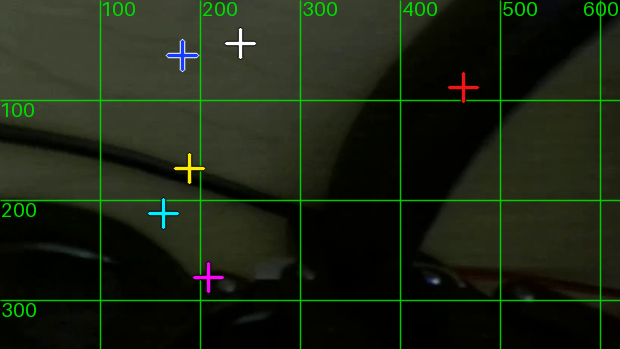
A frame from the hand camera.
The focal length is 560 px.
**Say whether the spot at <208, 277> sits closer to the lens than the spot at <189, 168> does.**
Yes.

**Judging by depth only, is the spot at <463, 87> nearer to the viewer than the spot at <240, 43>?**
Yes.

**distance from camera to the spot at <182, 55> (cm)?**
13.7 centimetres.

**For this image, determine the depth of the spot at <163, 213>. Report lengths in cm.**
16.0 centimetres.

